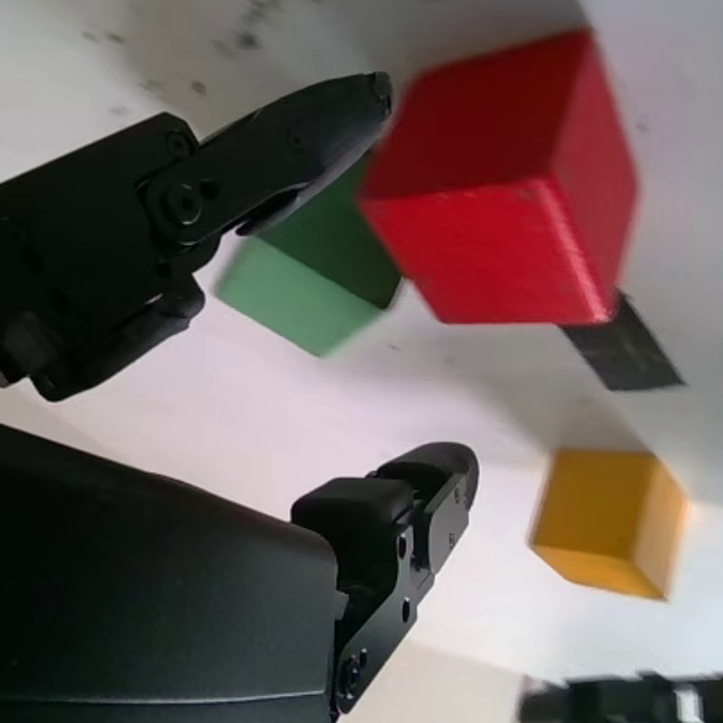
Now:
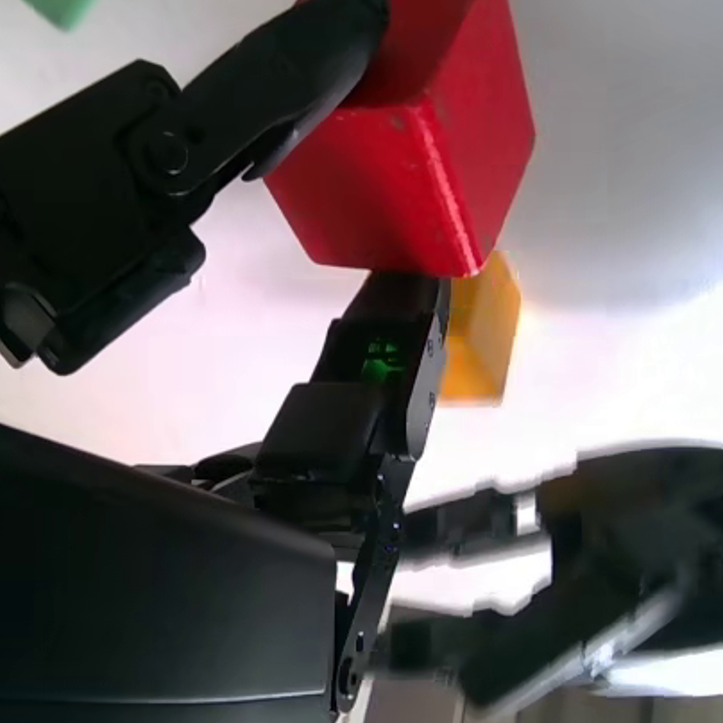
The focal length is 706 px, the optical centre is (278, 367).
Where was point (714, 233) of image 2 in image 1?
out of view
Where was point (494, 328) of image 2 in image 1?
[659, 542]
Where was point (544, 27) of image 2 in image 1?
[702, 346]
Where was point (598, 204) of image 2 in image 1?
out of view
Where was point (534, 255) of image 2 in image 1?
[698, 476]
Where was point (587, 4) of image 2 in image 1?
out of view
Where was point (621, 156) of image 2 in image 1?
out of view
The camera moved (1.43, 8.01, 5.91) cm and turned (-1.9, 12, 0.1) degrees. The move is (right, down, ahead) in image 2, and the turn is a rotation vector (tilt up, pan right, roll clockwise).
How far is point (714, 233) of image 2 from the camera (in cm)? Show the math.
In image 1: out of view, so can't triangulate
Depth by eye ≈ 23.8 cm
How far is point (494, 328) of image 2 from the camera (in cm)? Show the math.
In image 1: (659, 542)
Lens distortion: small
With the camera's turn undone = (659, 542) rotated by (1.9, -12, -0.1) degrees = (483, 503)
Disparity in y = 503 - 328 = 175 px
Pixels from centre = 503 - 367 = 136 px
Depth = (focal length · move down - pixels from centre · move ahead) / disparity = (706 · 8.01 - 136 · 5.91) / 175 = (5655.06 - 803.76) / 175 = 4851.3 / 175 = 27.7 cm
